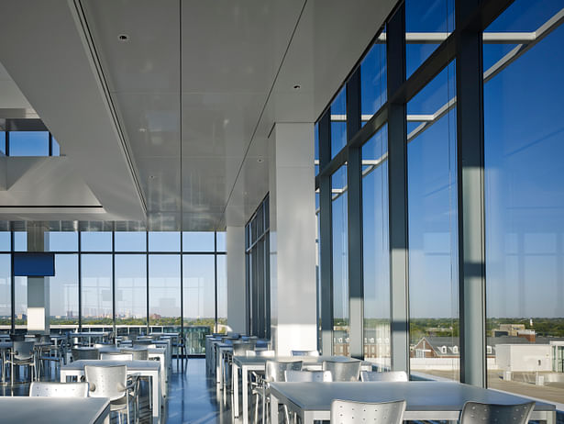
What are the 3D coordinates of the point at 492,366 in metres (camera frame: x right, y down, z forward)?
(1.36, 1.00, 4.18)

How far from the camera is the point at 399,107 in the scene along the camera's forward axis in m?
6.07

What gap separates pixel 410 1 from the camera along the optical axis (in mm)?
5535

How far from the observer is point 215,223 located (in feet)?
58.6

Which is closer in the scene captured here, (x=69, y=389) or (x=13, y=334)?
(x=69, y=389)

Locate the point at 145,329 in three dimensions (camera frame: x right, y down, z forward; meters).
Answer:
(-3.99, 3.44, 18.94)

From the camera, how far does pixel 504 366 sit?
13.2ft

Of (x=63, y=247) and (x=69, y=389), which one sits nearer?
(x=69, y=389)

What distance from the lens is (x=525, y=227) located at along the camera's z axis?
3.82 meters

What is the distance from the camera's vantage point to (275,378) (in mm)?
5977

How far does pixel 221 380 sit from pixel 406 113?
21.8ft

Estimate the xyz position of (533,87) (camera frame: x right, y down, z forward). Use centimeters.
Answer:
(147, -73, 380)

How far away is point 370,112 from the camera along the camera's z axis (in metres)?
6.77

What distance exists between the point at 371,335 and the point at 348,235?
49.1 inches

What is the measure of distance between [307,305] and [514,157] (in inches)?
189

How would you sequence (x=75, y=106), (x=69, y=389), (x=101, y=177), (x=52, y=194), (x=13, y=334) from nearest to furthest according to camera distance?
(x=69, y=389), (x=75, y=106), (x=101, y=177), (x=52, y=194), (x=13, y=334)

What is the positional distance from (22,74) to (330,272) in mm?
4809

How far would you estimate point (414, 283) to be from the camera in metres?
5.75

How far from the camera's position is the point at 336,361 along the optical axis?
657cm

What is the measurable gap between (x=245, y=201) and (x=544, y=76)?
1118 cm

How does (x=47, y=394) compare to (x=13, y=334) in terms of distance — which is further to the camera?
(x=13, y=334)

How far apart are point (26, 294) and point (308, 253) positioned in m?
12.8

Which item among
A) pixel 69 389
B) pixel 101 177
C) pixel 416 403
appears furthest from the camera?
pixel 101 177
